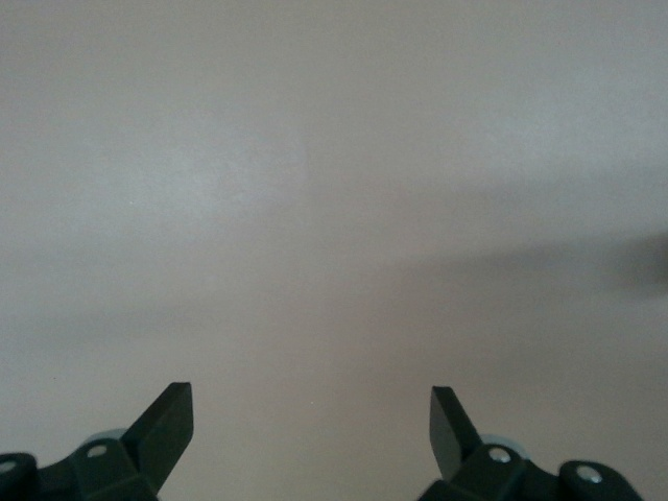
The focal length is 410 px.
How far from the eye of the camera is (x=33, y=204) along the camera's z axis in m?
0.51

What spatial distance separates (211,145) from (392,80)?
0.23 meters

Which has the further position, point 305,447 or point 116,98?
point 305,447

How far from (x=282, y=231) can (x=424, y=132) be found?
8.31 inches

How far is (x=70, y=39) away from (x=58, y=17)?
0.085ft

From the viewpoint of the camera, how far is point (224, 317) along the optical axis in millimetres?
530

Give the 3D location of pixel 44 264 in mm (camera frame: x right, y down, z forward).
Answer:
(-383, 13, 525)

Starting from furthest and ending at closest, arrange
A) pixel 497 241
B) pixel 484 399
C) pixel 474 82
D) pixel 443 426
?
pixel 484 399 > pixel 497 241 > pixel 474 82 > pixel 443 426

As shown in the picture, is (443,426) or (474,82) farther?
(474,82)

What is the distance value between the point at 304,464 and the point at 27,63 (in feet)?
2.04

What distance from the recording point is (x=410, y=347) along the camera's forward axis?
1.738ft

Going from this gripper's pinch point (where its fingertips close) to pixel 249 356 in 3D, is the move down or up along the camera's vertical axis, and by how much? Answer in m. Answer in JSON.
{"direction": "down", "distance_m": 0.073}

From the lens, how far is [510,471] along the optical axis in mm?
98

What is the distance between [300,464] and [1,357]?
435 mm

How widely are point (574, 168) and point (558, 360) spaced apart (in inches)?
9.72

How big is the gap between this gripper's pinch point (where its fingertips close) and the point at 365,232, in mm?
357

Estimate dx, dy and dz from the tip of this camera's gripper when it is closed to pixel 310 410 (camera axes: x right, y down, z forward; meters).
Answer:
(-0.026, 0.150, 0.385)

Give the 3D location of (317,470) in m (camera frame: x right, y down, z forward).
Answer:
(-0.027, 0.302, 0.565)

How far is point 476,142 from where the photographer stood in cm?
48.5

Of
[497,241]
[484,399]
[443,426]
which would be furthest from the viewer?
[484,399]

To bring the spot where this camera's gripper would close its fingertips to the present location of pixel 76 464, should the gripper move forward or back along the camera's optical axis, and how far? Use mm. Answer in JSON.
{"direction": "back", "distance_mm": 66}

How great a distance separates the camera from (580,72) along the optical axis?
0.47 meters

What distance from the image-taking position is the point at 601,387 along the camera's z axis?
53.2 cm

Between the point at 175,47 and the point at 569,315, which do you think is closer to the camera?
the point at 175,47

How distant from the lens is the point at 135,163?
0.50m

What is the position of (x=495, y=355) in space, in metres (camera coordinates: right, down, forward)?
(0.207, 0.132, 0.529)

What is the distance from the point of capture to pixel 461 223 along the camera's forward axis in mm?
502
